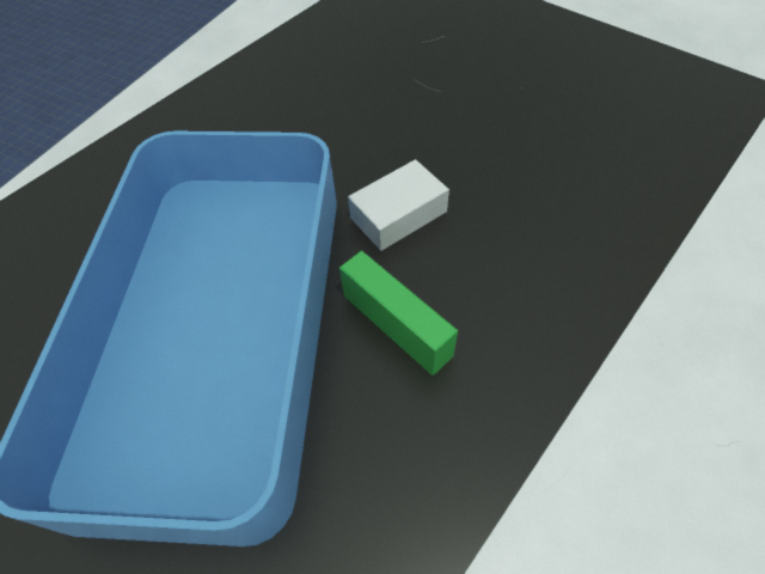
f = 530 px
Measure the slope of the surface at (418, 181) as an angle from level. 0°
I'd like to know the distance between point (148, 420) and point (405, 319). 0.125 metres
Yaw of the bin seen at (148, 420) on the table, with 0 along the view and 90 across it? 6°
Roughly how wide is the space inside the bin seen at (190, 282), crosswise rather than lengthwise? 0.102 metres
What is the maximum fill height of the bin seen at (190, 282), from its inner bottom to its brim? 0.035 metres
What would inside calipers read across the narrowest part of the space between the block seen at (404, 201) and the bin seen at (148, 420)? 0.009 metres
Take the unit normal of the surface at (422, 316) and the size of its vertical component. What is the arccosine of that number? 0°
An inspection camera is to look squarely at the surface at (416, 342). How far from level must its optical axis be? 1°
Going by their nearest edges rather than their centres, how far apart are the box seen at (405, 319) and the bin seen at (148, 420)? 0.011 metres
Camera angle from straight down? 34°
